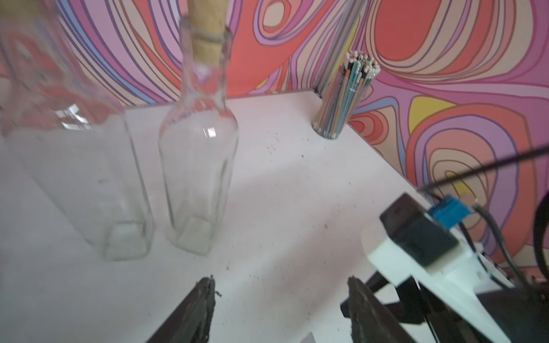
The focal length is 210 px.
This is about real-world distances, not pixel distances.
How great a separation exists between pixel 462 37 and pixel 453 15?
49 mm

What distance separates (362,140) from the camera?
1.973 ft

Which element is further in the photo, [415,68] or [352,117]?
[352,117]

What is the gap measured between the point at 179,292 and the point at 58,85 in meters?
0.23

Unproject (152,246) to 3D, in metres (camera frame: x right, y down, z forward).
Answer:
(-0.162, 0.093, 0.276)

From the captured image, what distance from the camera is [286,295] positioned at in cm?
28.3

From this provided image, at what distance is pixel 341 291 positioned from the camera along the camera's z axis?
309 mm

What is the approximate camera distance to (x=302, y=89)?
28.94 inches

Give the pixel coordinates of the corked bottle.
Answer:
(199, 157)

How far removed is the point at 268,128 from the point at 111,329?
417 mm

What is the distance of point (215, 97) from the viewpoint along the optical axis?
0.488 feet

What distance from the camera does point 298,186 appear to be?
418 millimetres

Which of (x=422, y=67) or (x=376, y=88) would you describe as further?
(x=376, y=88)

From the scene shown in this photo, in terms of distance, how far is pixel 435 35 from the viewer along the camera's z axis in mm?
483

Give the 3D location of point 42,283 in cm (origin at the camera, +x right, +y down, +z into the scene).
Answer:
(-24.8, 11.2, 22.3)

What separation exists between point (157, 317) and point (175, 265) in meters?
0.05

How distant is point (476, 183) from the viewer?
49.0 centimetres

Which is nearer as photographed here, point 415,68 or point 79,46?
point 79,46
